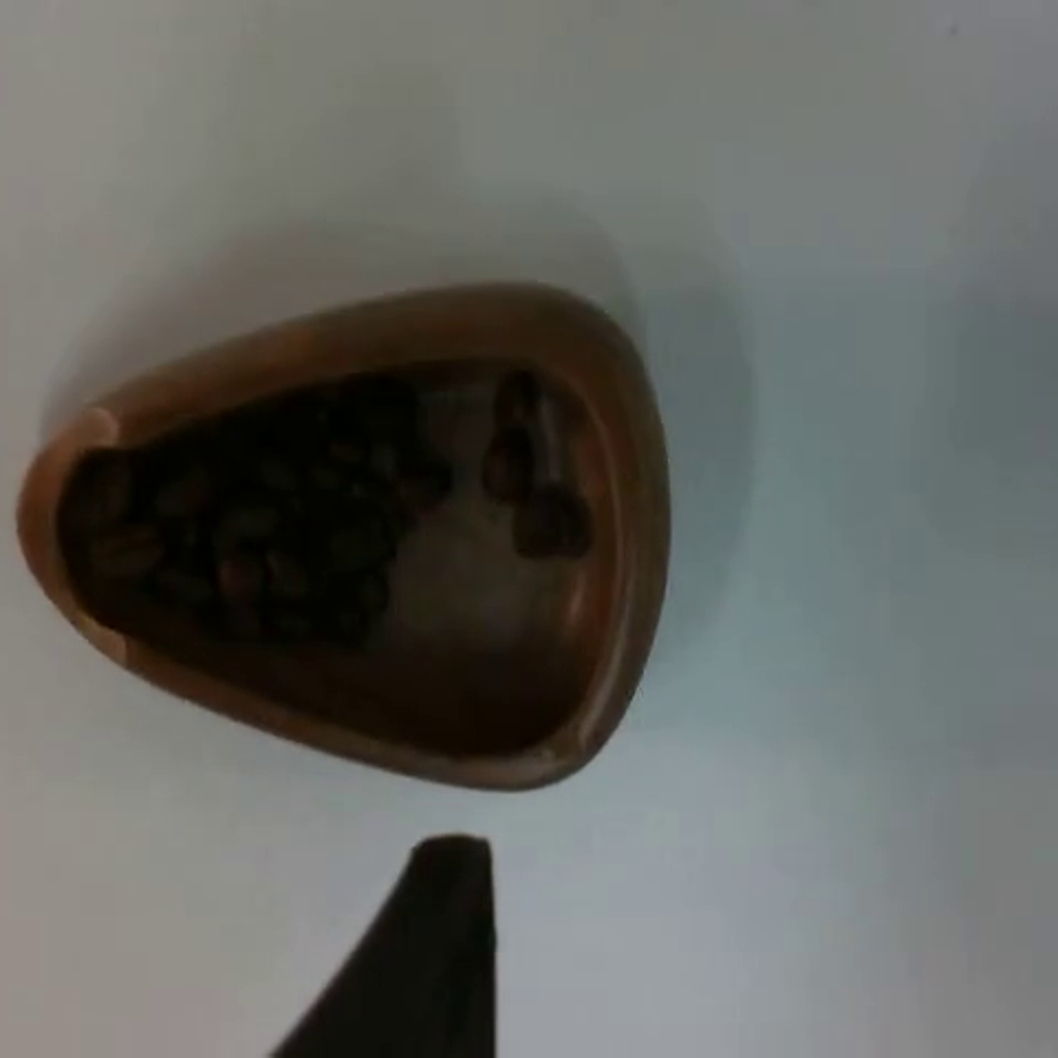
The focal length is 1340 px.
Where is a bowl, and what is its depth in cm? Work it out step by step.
Position in the image: (497, 673)
Opposite edges: (20, 536), (668, 536)
Size in pixels = 668 - 20 = 648 px
True size ≈ 9.6 cm
Depth = focal length · true size / size in pixels = 1340 · 9.6 / 648 = 19.9 cm
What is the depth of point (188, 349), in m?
0.209
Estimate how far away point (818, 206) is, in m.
0.202
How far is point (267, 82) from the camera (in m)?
0.199
